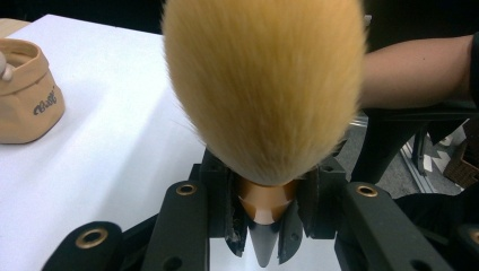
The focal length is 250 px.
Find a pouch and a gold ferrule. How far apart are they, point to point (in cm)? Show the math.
Pouch: pixel (26, 96), depth ≈ 23.4 cm
Gold ferrule: pixel (266, 200), depth ≈ 8.6 cm
Difference across the image ≈ 22.3 cm
Depth difference = 23.4 - 8.6 = 14.8 cm
Straight-line distance = √(difference across the image² + depth difference²) = √(22.3² + 14.8²) = 26.8 cm
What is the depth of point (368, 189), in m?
0.07
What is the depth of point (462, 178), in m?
1.16
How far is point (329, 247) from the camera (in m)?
0.23
